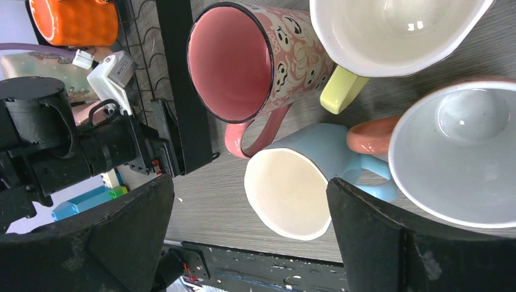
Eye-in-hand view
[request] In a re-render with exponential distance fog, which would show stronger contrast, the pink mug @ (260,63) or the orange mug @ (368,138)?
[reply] the orange mug
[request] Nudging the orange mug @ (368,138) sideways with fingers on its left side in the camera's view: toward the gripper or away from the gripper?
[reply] away from the gripper
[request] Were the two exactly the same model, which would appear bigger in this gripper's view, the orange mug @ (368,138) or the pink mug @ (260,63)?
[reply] the orange mug
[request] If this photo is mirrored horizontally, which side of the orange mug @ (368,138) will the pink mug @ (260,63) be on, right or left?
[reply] right
